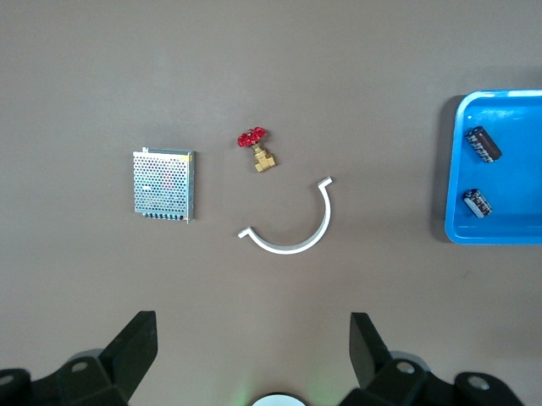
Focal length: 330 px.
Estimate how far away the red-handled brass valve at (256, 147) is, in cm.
56.8
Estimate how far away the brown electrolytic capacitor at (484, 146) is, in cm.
55.6
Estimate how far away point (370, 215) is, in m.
0.610
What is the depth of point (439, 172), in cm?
58.8
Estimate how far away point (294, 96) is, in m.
0.572
